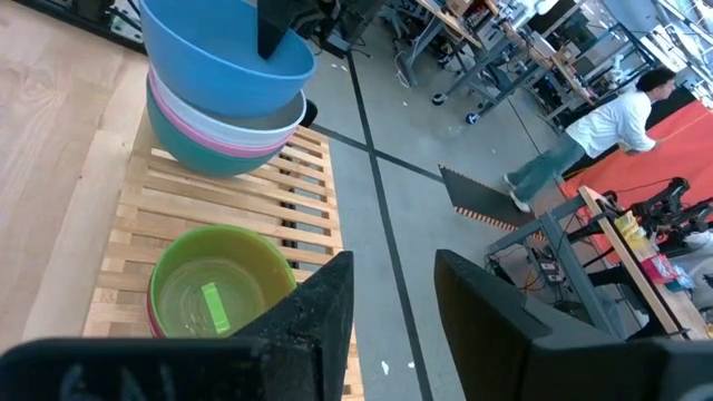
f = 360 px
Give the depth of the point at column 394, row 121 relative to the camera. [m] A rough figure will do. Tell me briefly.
Looks like 3.1 meters.
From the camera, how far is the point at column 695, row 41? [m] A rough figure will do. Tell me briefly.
It's 4.7 meters away.
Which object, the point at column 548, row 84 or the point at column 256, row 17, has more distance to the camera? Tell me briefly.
The point at column 548, row 84 lies farther out.
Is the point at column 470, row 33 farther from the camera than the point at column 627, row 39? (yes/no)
no
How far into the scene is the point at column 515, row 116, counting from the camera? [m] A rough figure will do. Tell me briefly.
It's roughly 5.6 meters from the lens.
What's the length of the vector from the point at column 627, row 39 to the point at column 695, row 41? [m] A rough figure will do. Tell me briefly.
roughly 0.7 meters
